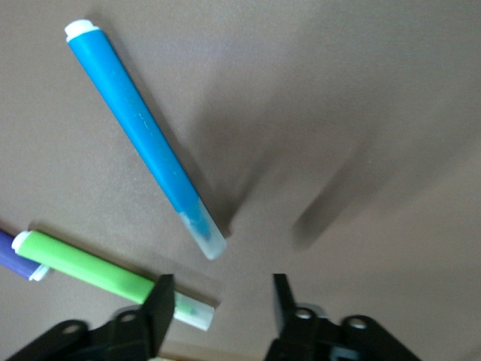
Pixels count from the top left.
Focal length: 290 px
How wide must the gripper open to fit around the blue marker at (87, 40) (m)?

0.015m

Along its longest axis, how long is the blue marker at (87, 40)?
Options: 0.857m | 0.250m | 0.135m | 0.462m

0.135m

